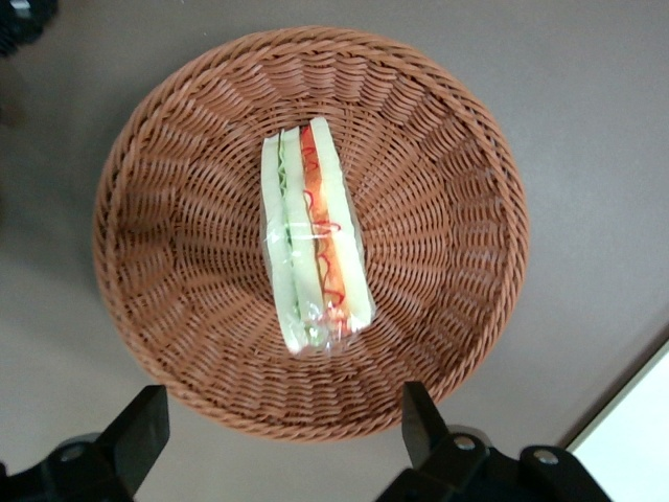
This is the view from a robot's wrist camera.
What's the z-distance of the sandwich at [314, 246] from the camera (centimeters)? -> 23
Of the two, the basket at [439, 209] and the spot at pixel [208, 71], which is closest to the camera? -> spot at pixel [208, 71]
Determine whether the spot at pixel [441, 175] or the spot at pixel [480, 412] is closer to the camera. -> spot at pixel [441, 175]
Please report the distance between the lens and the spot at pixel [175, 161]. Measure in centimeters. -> 28
